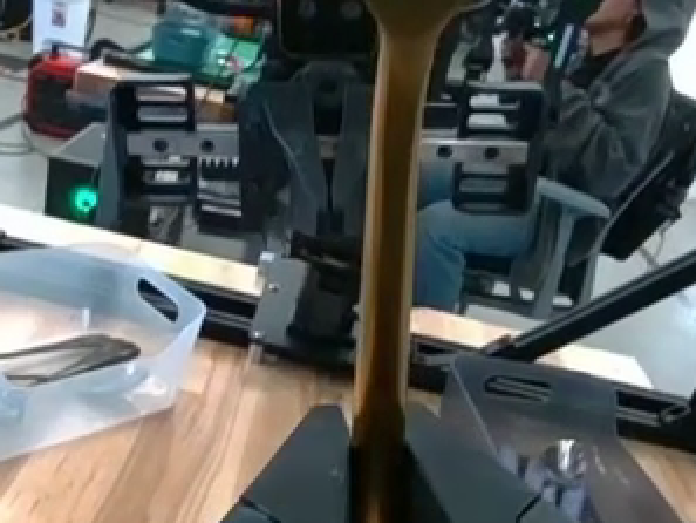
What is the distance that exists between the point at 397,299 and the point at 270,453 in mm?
478

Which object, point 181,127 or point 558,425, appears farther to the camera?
point 558,425

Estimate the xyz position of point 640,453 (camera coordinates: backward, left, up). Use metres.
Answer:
(-0.682, -0.260, -0.172)

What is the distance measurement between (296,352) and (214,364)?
0.07m

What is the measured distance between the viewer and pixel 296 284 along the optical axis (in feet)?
2.47

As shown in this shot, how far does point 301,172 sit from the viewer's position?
28.1 centimetres

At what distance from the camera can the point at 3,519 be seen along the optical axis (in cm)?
42.3

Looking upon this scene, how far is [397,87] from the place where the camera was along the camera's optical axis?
88 millimetres

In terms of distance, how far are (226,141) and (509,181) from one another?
0.419 feet

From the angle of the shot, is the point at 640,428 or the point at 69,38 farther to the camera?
the point at 69,38

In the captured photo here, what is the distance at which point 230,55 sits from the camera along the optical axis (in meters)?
1.92

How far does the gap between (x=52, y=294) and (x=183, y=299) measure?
130 millimetres

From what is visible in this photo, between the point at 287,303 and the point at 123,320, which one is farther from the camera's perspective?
the point at 287,303

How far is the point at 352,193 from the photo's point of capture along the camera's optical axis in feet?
0.95

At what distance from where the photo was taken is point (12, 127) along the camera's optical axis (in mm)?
3851

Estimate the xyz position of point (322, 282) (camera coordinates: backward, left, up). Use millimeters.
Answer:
(-674, 24, -19)

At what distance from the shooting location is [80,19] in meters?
4.87

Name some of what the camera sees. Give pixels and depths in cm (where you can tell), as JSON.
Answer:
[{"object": "gold spoon", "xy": [390, 188], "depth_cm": 9.0}, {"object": "dark utensil", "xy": [111, 350]}, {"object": "person", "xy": [608, 73]}]
